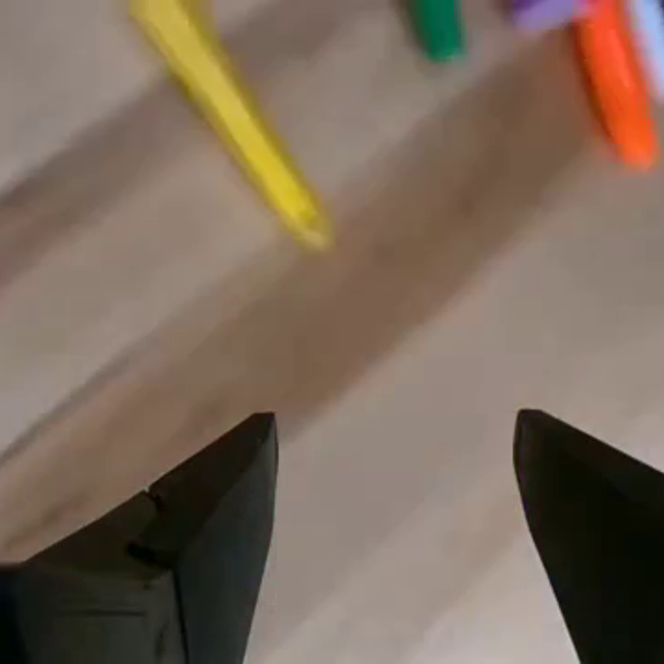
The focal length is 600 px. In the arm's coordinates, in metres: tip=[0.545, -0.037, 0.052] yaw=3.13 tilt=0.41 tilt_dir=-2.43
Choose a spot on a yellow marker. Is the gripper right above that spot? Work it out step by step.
Yellow marker: pixel (231, 109)
Spot straight below the gripper: (324, 384)
Gap right in the picture ~ -0.025 m
Gap up in the picture ~ 0.065 m
Picture right, in the arm's axes = (cos(yaw), sin(yaw)) = (cos(3.13), sin(3.13)) = (-1.000, 0.012)
Picture up, in the arm's axes = (-sin(yaw), cos(yaw)) = (-0.012, -1.000)
Move = gap right * picture right + gap up * picture up = -0.025 * (-1.000, 0.012) + 0.065 * (-0.012, -1.000) = (0.024, -0.065) m
New position = tip + move = (0.545, -0.037) + (0.024, -0.065) = (0.569, -0.102) m
Length of the move = sqrt(0.024**2 + (-0.065)**2) = 0.069 m
Lined up (within 0.02 m)? 0.069 >= 0.02, so no
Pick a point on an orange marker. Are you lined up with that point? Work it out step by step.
Orange marker: pixel (604, 37)
Spot straight below the gripper: (324, 384)
Gap right in the picture ~ 0.071 m
Gap up in the picture ~ 0.091 m
Picture right, in the arm's axes = (cos(yaw), sin(yaw)) = (cos(3.13), sin(3.13)) = (-1.000, 0.012)
Picture up, in the arm's axes = (-sin(yaw), cos(yaw)) = (-0.012, -1.000)
Move = gap right * picture right + gap up * picture up = 0.071 * (-1.000, 0.012) + 0.091 * (-0.012, -1.000) = (-0.072, -0.090) m
New position = tip + move = (0.545, -0.037) + (-0.072, -0.090) = (0.473, -0.127) m
Length of the move = sqrt((-0.072)**2 + (-0.090)**2) = 0.115 m
Lined up (within 0.02 m)? 0.115 >= 0.02, so no
